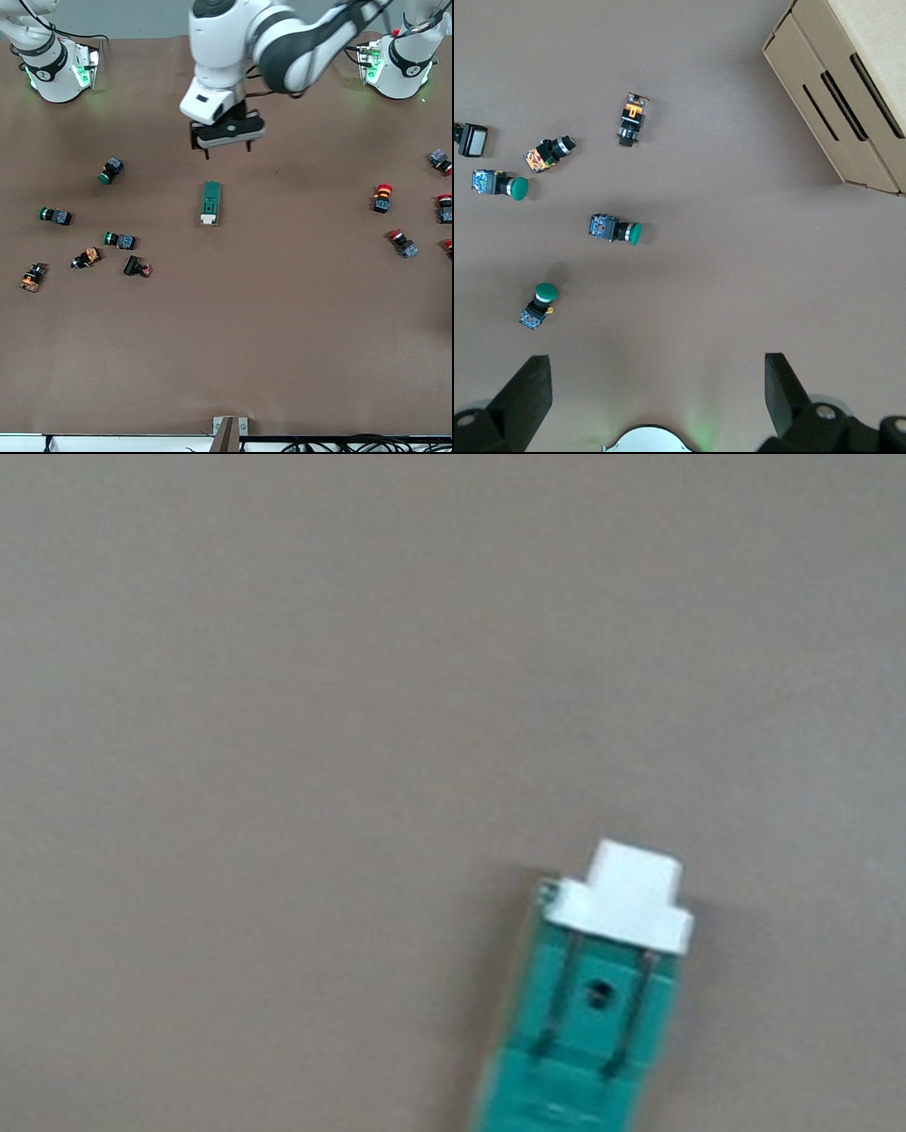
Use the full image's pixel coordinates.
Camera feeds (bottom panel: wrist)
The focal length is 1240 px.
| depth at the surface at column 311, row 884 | 39.8 centimetres |
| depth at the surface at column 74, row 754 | 40.1 centimetres |
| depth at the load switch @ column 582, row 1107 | 36.1 centimetres |
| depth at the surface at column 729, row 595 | 41.3 centimetres |
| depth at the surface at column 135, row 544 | 40.9 centimetres |
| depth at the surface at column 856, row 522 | 41.6 centimetres |
